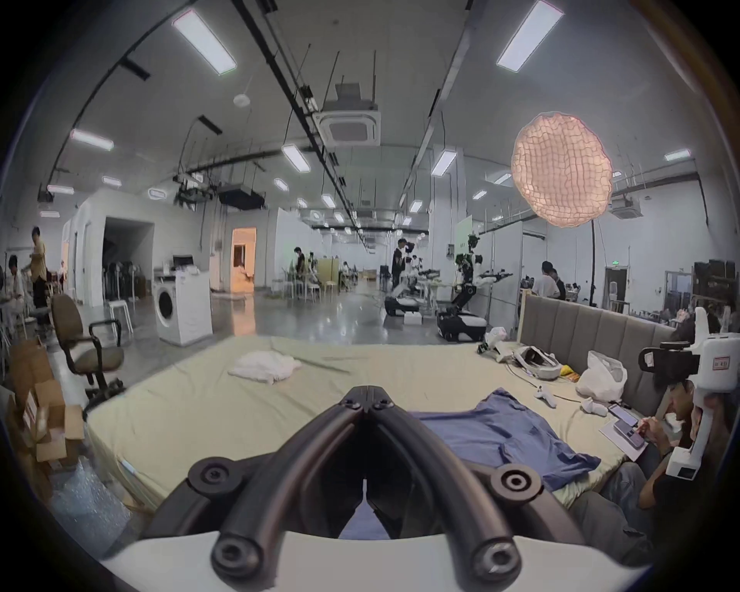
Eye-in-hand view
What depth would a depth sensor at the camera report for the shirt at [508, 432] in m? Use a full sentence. Along the camera's viewing axis, the shirt at [508, 432] is 0.48 m out.
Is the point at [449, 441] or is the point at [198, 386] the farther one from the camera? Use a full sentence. Comparing how far the point at [449, 441] and the point at [198, 386] are from the camera, the farther is the point at [198, 386].
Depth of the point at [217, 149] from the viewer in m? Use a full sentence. The z-distance from the camera to the point at [217, 149] is 4.98 m.
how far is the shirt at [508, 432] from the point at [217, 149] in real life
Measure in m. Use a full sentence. A straight line from the point at [217, 149] to the shirt at [508, 432] would be 8.87 m long.
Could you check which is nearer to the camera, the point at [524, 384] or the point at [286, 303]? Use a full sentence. Between the point at [286, 303] and the point at [524, 384], the nearer to the camera turns out to be the point at [524, 384].
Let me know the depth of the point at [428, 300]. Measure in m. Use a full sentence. Looking through the camera, the point at [428, 300] is about 4.81 m away.
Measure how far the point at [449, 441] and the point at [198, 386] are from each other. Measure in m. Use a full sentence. Going straight from the point at [449, 441] to the point at [198, 386] covers 0.88 m.
